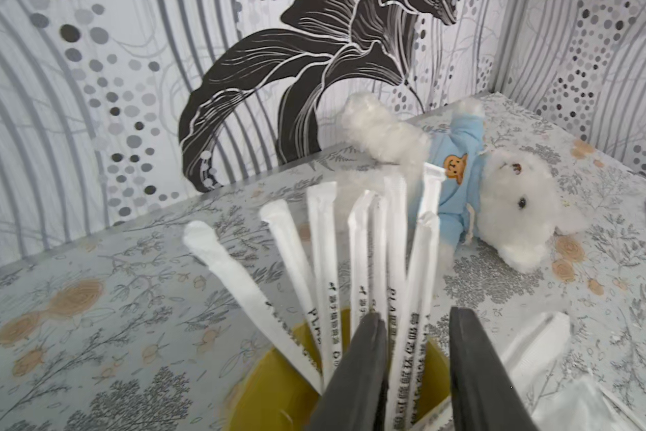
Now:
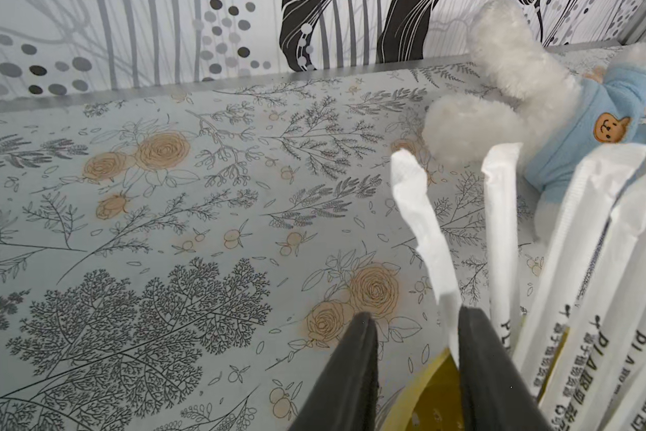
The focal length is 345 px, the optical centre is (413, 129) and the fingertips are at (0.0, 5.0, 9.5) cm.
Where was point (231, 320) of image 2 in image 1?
[154, 424]
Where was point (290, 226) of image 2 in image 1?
[206, 326]
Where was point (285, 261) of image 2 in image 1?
[203, 357]
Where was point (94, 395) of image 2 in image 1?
out of view
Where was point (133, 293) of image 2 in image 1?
out of view
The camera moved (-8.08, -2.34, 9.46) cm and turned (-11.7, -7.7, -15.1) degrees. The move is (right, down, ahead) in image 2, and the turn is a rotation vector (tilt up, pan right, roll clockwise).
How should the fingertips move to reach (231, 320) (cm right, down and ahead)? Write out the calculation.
Same point in image 1: (154, 424)
Lens distortion: small, but non-square pixels can throw off triangulation
Depth ≈ 24.1 cm
Right of the camera ≈ -12.8 cm
Down from the camera ≈ 12.5 cm
Offset = (right, down, depth) - fingertips = (-12.8, 12.5, 24.1) - (0.0, 5.0, 9.5) = (-12.8, 7.5, 14.6) cm
Between the fingers? no
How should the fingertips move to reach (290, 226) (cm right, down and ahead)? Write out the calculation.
Same point in image 1: (206, 326)
Lens distortion: small
Corrected for the turn = (206, 326) rotated by (11.7, 7.7, 15.1) degrees = (247, 187)
Shift in x = 247 - 290 = -43 px
Pixels from centre = 247 - 413 = -166 px
Depth = (focal length × move right - pixels from centre × move ahead) / shift = (345 × (-8.08) - (-166) × 9.46) / (-43) = (-2787.6 - (-1570.36)) / (-43) = -1217.24 / (-43) = 28.3 cm
Right of the camera ≈ -10.1 cm
Down from the camera ≈ 7.5 cm
Offset = (right, down, depth) - fingertips = (-10.1, 7.5, 28.3) - (0.0, 5.0, 9.5) = (-10.1, 2.5, 18.8) cm
Between the fingers? no
